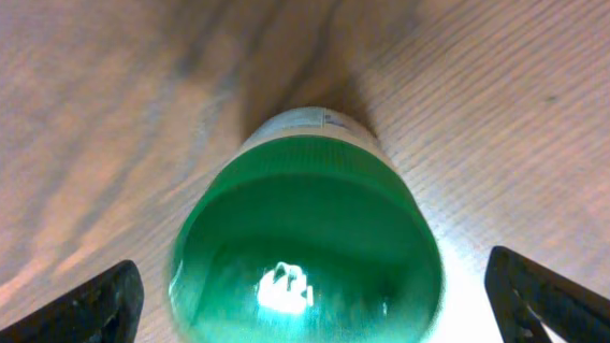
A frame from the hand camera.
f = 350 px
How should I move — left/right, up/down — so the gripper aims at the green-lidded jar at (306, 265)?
Right by 0.1 centimeters, up by 1.9 centimeters
